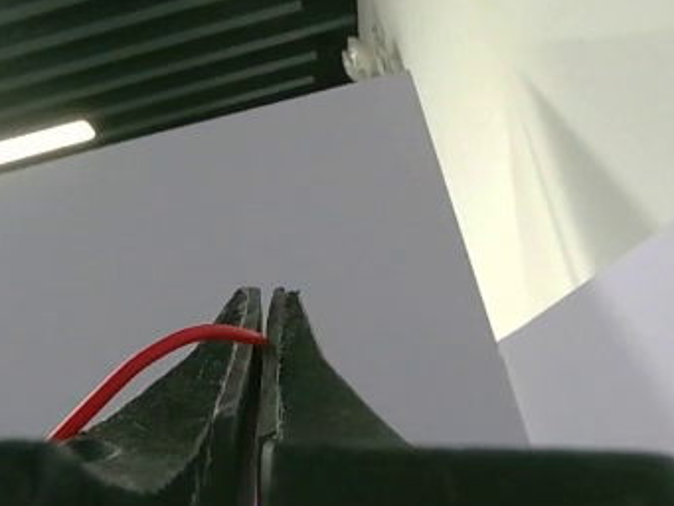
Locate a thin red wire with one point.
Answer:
(143, 362)

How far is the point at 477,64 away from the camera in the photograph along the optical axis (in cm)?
104.6

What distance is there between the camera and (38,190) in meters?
0.852

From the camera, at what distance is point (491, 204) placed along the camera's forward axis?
1115 mm

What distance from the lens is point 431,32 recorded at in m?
1.304

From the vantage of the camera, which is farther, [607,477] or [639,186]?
[639,186]

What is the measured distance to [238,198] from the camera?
2.714ft

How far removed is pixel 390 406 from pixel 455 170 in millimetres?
640

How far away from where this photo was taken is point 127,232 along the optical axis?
0.832 meters

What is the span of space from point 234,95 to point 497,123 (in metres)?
1.736

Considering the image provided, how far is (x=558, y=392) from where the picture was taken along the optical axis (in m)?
0.687

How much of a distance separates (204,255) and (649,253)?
0.471 metres

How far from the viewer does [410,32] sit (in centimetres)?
153.2

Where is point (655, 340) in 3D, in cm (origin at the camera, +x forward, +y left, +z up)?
(49.0, -19.4, -5.3)

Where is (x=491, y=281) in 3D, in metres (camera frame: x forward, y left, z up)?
(1.201, -0.233, -0.042)

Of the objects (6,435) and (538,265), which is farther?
(538,265)

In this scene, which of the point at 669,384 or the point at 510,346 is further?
the point at 510,346

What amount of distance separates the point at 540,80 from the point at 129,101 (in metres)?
2.015
